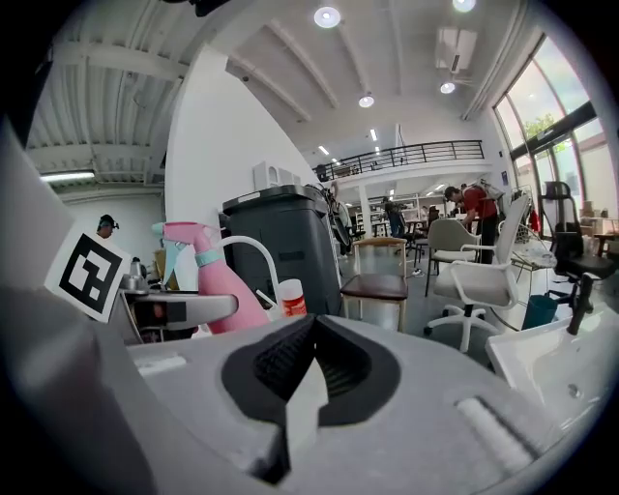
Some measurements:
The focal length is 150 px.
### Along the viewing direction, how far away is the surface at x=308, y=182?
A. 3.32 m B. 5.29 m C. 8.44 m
A.

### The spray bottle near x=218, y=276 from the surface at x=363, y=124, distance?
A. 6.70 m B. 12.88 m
A.

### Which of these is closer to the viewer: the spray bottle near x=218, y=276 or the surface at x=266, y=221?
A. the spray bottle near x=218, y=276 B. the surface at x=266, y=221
A.

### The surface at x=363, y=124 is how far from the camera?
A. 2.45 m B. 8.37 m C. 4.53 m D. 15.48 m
C.

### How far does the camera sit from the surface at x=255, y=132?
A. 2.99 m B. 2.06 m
B.

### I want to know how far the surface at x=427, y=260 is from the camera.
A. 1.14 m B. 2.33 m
B.

